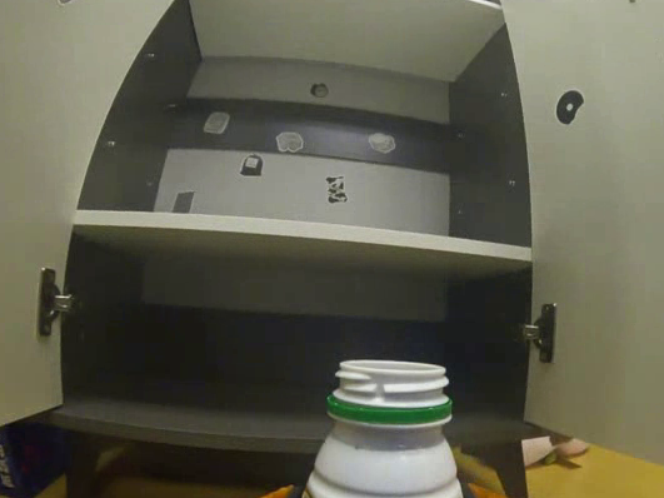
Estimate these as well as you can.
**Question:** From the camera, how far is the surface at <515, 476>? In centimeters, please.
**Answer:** 35.0

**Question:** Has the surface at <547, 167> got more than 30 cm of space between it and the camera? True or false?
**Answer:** true

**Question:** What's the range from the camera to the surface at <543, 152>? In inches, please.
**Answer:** 14.8

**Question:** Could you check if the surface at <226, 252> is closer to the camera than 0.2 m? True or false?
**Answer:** false

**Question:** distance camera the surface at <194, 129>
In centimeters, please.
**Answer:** 63.2

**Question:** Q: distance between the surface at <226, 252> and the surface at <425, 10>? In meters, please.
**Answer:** 0.504

